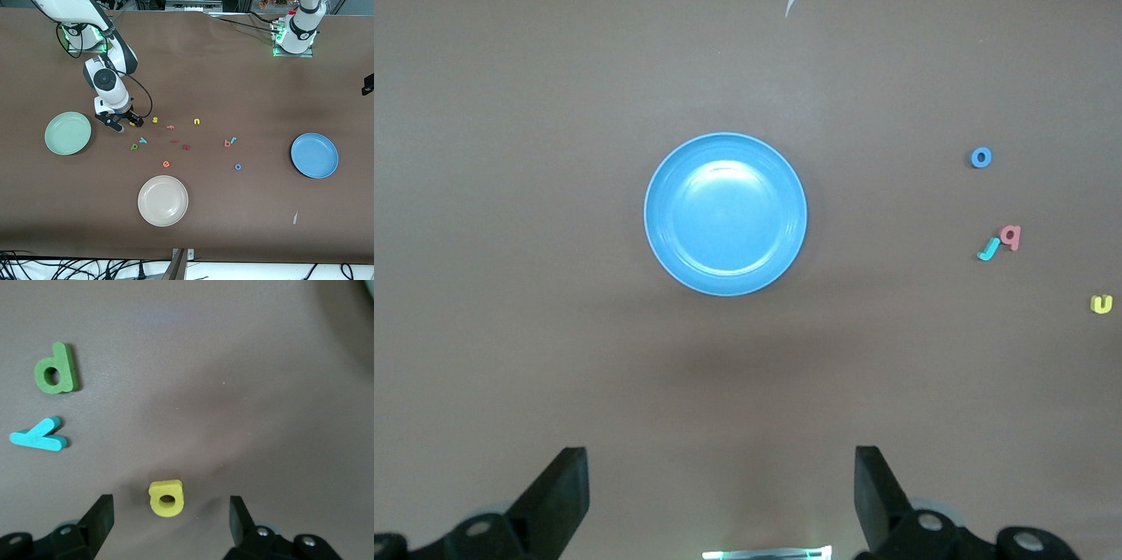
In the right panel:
Query: How wide is the blue plate @ (726,215), so I know how far to open the claw in cm? Tell me briefly.
Result: Maybe 19.9 cm.
Query: Estimate the camera's range to the blue plate @ (726,215). (Unit: cm) Tell me briefly.
Result: Maybe 56.6 cm.
